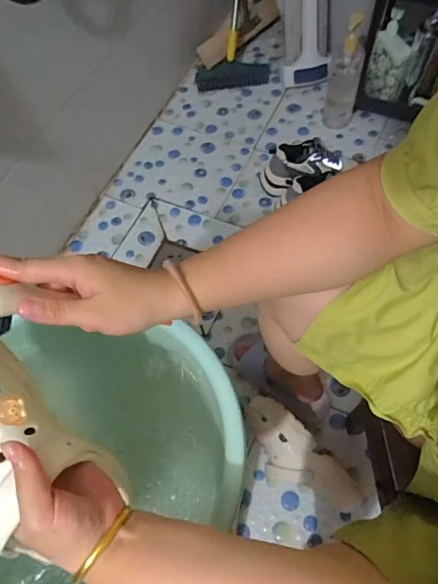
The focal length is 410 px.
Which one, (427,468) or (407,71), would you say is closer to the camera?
(427,468)

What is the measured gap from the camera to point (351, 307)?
1.232 ft

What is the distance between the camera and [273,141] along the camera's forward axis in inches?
44.10

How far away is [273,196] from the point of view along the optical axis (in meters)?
1.030

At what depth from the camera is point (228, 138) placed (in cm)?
113.2

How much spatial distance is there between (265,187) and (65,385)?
695 millimetres

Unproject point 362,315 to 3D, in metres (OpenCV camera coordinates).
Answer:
(0.131, 0.024, 0.374)

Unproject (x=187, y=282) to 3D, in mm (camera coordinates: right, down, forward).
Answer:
(-23, -5, 320)

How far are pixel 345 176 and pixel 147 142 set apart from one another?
0.881 metres

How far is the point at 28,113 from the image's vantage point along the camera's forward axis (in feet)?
2.893

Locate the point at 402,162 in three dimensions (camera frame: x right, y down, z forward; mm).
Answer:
(132, -90, 303)

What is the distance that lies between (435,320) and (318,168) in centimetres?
65.4

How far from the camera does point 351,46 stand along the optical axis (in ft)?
3.232

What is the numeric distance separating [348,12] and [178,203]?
2.212 feet

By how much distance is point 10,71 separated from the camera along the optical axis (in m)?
0.803

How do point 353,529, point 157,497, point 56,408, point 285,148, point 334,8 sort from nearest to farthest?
point 353,529 → point 157,497 → point 56,408 → point 285,148 → point 334,8

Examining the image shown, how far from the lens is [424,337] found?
38.1 centimetres

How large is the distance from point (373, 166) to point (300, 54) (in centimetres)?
99.4

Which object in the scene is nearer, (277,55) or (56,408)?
(56,408)

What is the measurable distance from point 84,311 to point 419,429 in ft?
1.109

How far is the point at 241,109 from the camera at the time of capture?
3.810ft

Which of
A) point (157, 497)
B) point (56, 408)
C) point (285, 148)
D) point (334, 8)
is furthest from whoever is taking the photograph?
point (334, 8)

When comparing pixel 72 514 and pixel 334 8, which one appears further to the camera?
pixel 334 8
